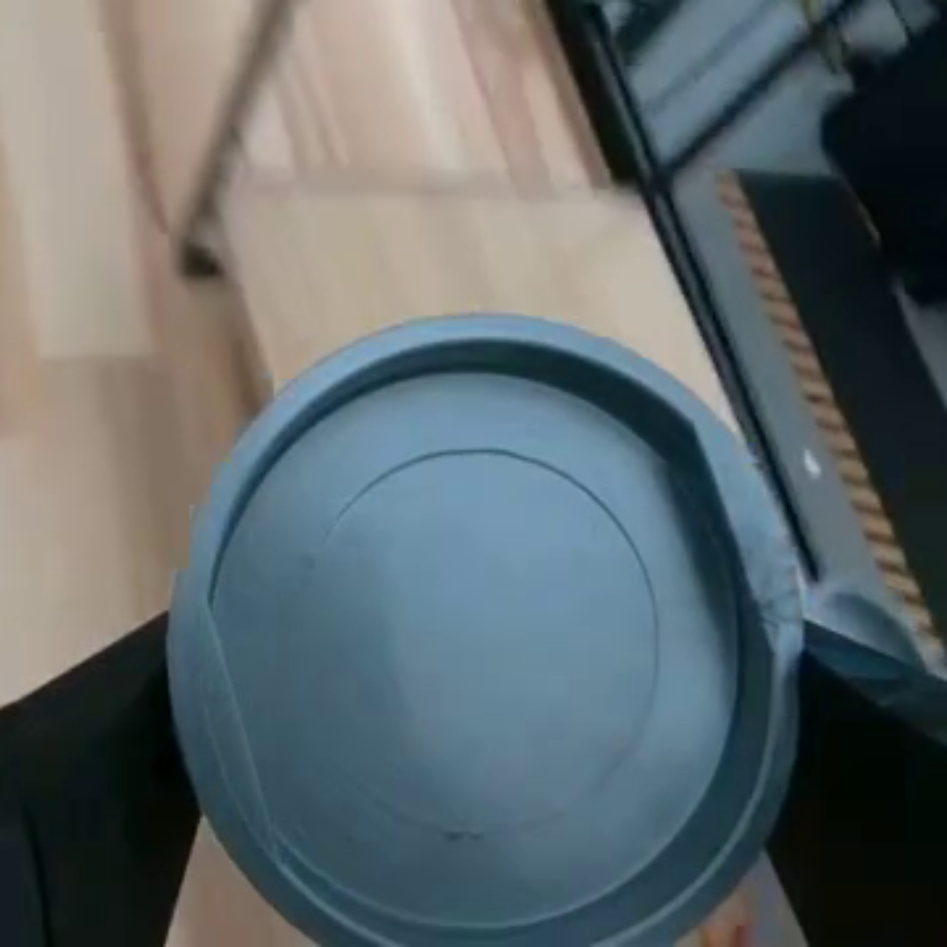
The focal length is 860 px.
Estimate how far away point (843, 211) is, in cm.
212.2
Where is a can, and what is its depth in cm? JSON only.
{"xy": [477, 619], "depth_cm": 8.9}
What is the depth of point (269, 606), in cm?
8.6
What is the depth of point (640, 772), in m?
0.088
